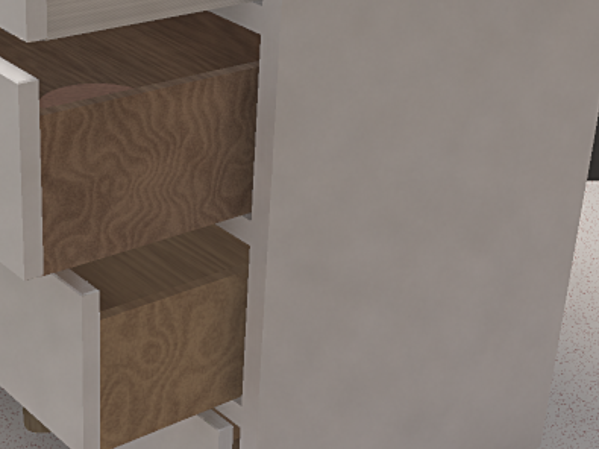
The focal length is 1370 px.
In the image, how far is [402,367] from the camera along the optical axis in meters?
0.972

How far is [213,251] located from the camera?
108.9cm

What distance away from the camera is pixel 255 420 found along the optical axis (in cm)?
89.1

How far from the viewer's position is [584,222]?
154.3 centimetres
